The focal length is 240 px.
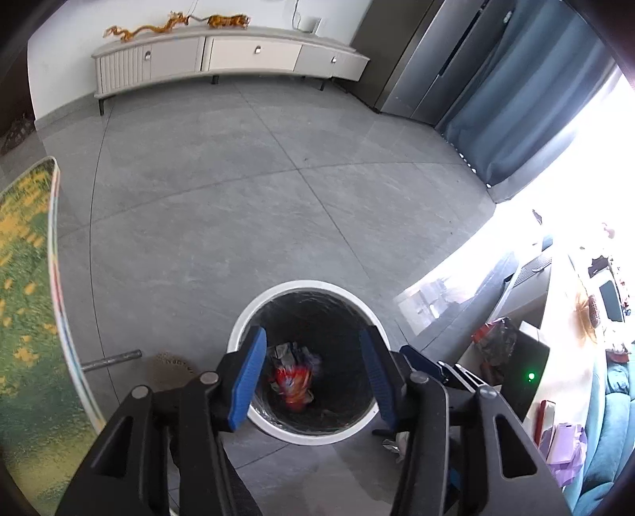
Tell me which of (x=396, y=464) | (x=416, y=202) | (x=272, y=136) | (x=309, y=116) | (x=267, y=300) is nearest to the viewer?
(x=267, y=300)

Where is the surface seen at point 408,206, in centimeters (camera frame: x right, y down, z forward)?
(43.1, -28.0, 103.1)

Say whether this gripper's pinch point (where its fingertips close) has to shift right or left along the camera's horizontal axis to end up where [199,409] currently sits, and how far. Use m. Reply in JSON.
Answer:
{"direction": "left", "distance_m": 0.036}

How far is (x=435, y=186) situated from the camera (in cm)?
123.9

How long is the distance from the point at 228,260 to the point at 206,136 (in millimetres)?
624

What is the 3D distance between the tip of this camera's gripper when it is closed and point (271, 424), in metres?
0.21

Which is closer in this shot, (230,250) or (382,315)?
(230,250)

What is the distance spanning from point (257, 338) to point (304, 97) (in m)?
1.65

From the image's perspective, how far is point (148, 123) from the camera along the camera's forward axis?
2.615 feet

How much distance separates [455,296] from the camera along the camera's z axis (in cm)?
87.2

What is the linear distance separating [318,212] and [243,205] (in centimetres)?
25.3

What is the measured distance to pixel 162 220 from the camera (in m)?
0.62

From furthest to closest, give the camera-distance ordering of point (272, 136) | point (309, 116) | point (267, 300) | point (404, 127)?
point (404, 127), point (309, 116), point (272, 136), point (267, 300)

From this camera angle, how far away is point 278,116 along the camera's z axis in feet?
3.56

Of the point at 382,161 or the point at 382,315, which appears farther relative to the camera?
the point at 382,161

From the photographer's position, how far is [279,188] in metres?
0.82

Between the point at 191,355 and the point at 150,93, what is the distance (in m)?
1.49

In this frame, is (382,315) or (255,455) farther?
(382,315)

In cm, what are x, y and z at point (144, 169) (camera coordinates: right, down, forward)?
(-61.8, -35.7, 67.8)

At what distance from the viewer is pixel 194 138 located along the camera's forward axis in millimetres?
826

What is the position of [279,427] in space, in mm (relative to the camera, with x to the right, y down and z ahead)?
(-45, 207, 264)

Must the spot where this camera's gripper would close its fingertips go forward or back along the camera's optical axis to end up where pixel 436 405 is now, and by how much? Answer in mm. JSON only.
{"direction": "back", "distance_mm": 70}

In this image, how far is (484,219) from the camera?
131.8cm

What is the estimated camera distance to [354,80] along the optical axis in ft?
4.78

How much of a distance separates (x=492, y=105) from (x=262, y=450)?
2550 mm

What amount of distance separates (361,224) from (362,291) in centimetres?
27.0

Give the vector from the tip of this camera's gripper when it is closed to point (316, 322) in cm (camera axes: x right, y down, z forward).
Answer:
(0.4, 6.7, 31.4)
